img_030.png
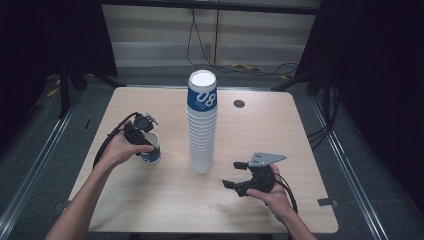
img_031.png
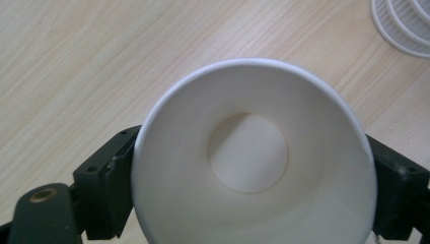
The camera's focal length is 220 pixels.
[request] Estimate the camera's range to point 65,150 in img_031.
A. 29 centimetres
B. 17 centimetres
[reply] B
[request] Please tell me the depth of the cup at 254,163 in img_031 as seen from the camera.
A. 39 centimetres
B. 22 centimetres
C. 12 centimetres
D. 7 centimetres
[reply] C
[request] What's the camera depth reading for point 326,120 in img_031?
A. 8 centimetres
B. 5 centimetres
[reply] A
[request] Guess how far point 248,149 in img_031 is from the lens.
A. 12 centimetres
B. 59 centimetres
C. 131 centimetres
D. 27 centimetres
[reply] A
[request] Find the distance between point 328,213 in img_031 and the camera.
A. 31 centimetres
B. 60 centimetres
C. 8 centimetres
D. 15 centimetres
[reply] C
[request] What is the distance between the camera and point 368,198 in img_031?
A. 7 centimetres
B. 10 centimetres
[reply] A
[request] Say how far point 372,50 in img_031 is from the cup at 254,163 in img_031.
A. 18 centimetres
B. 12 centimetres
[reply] B
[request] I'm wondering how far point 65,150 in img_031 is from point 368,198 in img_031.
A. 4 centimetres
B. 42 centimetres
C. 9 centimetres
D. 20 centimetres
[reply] D
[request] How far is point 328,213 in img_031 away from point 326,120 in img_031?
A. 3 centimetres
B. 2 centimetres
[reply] A
